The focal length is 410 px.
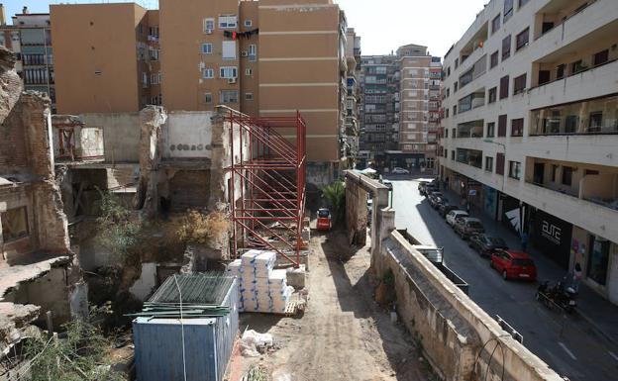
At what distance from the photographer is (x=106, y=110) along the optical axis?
38469 mm

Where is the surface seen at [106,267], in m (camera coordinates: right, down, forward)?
(-9.55, 3.64, 19.16)

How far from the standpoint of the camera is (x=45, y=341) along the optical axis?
925 centimetres

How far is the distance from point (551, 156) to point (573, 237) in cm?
416

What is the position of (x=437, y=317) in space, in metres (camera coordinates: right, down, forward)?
(3.51, 3.47, 11.12)

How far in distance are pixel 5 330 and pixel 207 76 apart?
1262 inches

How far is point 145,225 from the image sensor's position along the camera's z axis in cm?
1825

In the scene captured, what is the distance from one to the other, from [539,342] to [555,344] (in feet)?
1.59

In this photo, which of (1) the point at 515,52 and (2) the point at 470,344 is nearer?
(2) the point at 470,344

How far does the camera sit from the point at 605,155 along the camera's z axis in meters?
15.9

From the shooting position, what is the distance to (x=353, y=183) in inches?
1062

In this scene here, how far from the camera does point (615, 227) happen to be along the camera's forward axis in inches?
599

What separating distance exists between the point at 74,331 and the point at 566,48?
2351 centimetres

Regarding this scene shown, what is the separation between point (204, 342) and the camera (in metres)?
9.85

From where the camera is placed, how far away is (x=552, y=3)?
21.6 m

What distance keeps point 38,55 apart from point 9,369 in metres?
47.9

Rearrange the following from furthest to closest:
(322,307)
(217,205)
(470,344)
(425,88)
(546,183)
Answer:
(425,88) → (546,183) → (217,205) → (322,307) → (470,344)

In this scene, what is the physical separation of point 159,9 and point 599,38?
110 ft

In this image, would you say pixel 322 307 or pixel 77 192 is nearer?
pixel 322 307

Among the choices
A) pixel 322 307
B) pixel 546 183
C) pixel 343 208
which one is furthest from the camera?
pixel 343 208

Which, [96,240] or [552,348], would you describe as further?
[96,240]

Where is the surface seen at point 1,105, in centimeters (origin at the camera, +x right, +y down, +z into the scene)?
(-911, -252, 1203)

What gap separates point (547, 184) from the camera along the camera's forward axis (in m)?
24.3
